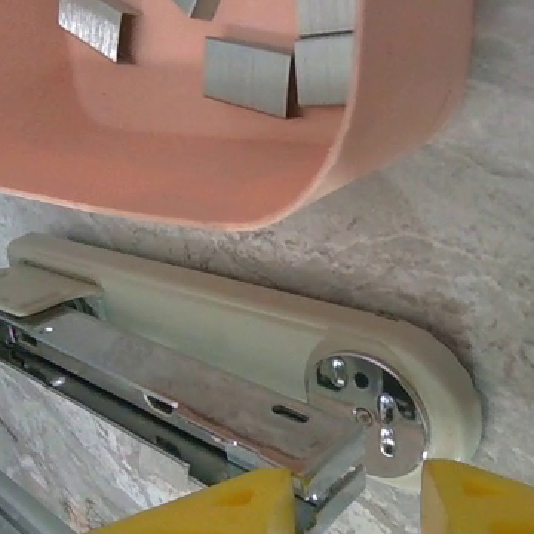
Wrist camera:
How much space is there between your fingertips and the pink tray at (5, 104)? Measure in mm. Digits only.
128
